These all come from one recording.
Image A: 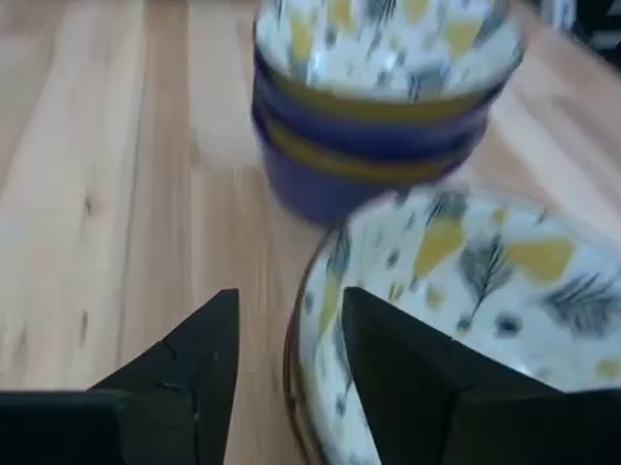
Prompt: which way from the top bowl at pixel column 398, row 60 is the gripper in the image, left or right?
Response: left

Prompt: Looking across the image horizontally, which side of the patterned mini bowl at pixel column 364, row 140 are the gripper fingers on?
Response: left

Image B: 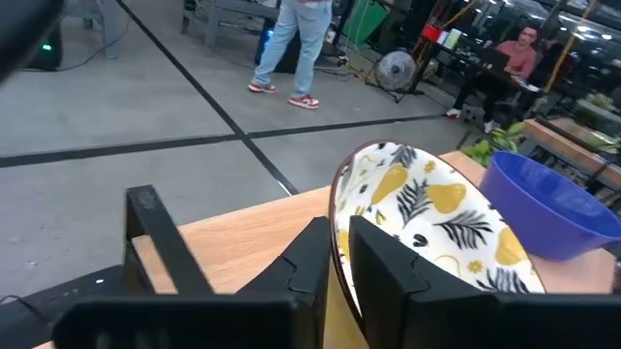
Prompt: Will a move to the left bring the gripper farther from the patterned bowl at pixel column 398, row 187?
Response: yes

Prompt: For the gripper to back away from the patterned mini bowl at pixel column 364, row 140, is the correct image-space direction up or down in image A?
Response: down

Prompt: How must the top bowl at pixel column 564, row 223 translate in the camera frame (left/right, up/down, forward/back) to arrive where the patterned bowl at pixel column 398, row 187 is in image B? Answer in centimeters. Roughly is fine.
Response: left: 15, then up: 3, then back: 7

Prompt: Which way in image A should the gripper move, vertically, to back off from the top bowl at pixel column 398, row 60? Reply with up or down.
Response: down

